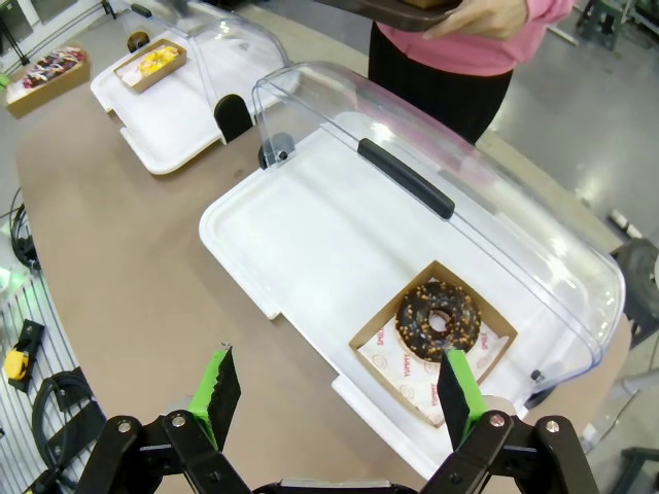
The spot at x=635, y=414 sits 102.3 cm from the camera.
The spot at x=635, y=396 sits 105.5 cm from the camera.
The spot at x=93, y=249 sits 49.8 cm from the camera.
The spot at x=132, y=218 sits 51.6 cm from the camera.
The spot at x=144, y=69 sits 65.4 cm from the camera.
